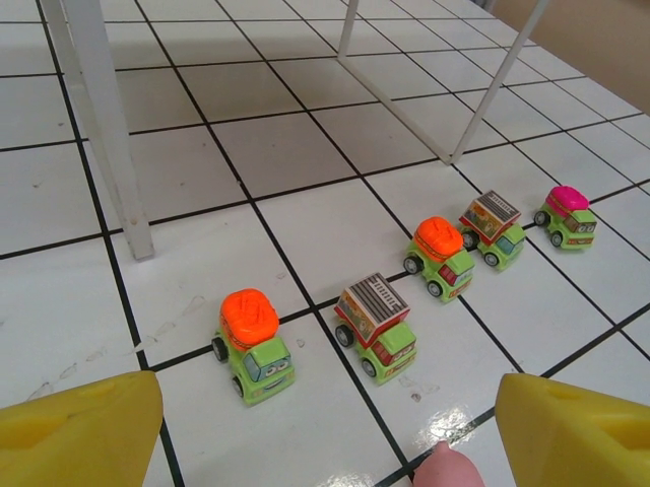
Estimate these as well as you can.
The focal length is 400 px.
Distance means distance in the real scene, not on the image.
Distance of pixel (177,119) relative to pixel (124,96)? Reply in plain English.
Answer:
Estimated: 54 mm.
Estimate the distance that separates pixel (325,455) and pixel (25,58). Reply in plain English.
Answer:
~415 mm
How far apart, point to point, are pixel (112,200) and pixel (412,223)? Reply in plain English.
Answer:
I'd say 220 mm.
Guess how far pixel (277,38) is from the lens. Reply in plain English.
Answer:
485 mm.
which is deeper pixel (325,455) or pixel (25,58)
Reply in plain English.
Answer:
Pixel (25,58), I'd say.
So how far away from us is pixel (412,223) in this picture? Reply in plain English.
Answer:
I'd estimate 318 mm.
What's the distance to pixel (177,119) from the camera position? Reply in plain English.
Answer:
346 mm.
